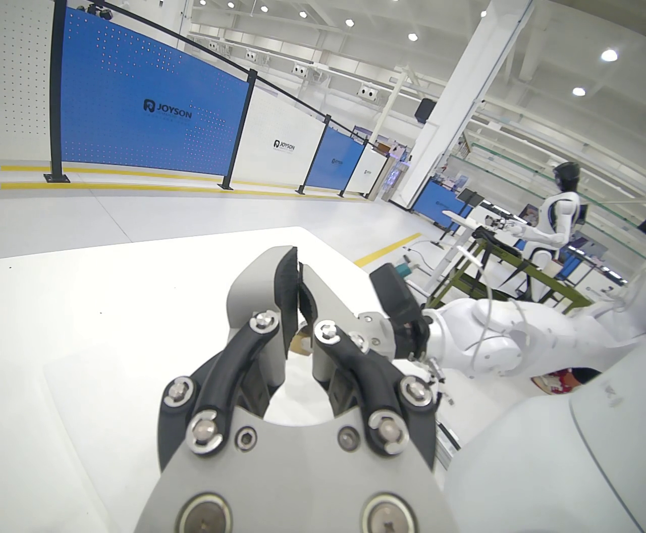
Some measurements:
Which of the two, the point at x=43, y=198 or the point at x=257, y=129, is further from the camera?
The point at x=257, y=129.
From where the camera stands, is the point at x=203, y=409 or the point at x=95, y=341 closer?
The point at x=203, y=409.
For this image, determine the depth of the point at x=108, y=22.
Approximately 1.27 m.
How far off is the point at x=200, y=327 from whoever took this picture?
Approximately 0.39 m.
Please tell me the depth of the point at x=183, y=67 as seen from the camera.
Approximately 1.74 m.
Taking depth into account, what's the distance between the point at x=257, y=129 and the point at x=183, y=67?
Approximately 0.93 m.
